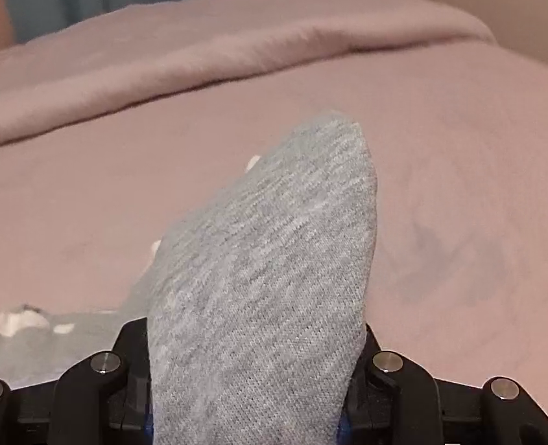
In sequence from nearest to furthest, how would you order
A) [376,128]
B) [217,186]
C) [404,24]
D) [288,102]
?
1. [217,186]
2. [376,128]
3. [288,102]
4. [404,24]

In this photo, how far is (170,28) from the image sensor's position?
87.0cm

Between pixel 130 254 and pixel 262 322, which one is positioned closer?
pixel 262 322

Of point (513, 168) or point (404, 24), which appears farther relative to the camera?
point (404, 24)

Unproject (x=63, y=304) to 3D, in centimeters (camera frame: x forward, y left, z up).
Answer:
(29.9, 17.5, -7.3)

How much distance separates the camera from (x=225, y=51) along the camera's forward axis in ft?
2.105

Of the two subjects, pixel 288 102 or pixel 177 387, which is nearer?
pixel 177 387

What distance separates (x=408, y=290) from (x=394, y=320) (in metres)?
0.030

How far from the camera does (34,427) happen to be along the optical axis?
0.211 ft

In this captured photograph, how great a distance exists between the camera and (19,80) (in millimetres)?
736

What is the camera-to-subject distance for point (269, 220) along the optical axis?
106 millimetres

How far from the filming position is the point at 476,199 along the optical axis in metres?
0.346

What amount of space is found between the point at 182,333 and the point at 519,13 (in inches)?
52.10

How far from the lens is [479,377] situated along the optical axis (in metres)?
0.212

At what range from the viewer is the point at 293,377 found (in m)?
0.080

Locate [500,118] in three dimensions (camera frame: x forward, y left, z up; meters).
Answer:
(0.459, -0.304, 0.130)

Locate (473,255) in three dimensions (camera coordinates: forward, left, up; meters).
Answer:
(0.293, -0.159, -0.029)

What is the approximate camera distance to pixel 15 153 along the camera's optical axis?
57.2 cm

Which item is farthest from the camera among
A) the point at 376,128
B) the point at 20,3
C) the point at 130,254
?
the point at 20,3

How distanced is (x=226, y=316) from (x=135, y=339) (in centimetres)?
2.4

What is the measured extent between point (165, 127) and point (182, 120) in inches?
1.23

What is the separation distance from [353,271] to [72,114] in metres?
0.657

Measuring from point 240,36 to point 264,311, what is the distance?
0.668m
